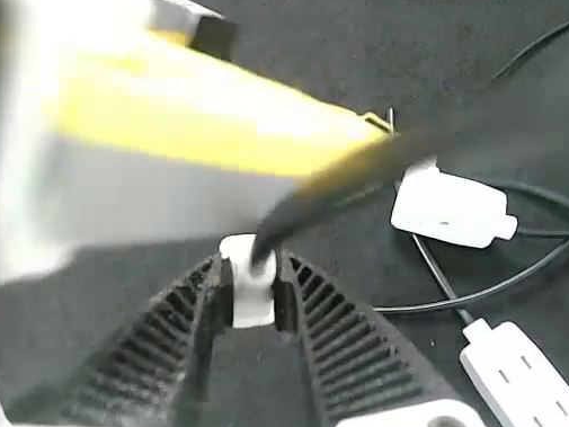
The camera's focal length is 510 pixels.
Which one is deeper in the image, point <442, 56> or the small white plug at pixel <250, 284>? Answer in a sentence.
Of the small white plug at pixel <250, 284> and point <442, 56>, the more distant from the viewpoint is point <442, 56>.

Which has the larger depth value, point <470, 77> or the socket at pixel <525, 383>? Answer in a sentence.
In this photo, of point <470, 77> and the socket at pixel <525, 383>, the more distant one is point <470, 77>.

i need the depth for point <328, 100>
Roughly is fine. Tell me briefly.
The camera is separated from point <328, 100> by 0.30 metres.

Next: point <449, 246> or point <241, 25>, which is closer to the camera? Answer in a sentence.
In the comparison between point <449, 246> and point <241, 25>, the closer to the camera is point <449, 246>.

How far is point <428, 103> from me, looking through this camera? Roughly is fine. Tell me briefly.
Point <428, 103> has a depth from the camera of 0.30 metres.

